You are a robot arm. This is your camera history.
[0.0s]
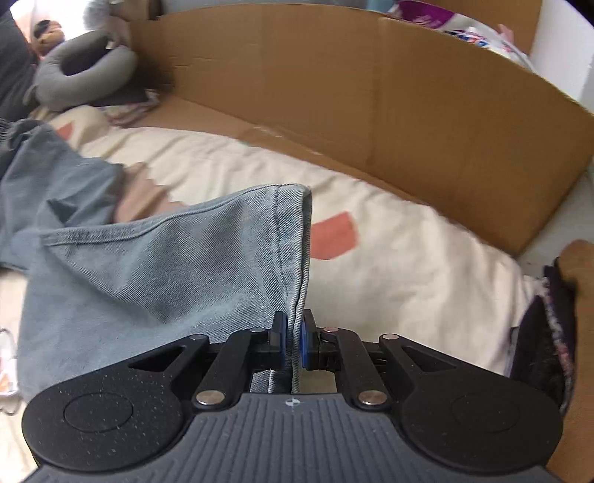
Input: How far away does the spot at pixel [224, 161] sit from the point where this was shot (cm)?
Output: 34.1
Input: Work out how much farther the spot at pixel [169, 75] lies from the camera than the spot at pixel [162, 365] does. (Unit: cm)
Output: 42.5
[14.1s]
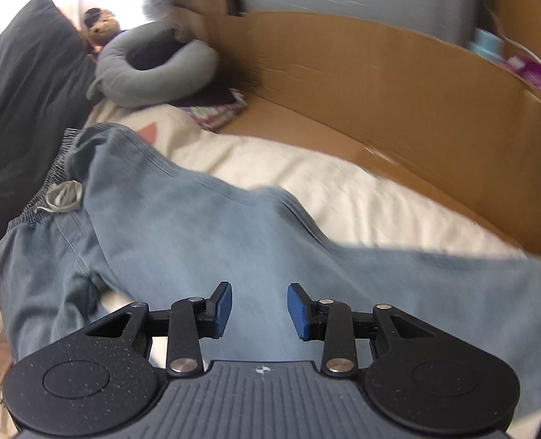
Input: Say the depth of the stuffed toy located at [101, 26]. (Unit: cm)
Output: 43.4
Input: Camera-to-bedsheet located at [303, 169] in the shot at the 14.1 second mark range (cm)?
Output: 37.1
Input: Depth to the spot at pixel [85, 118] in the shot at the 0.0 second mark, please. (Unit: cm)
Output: 38.0
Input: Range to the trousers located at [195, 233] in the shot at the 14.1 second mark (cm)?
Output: 29.8
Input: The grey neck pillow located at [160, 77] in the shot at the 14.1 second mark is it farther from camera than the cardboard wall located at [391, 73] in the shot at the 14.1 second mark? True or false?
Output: true
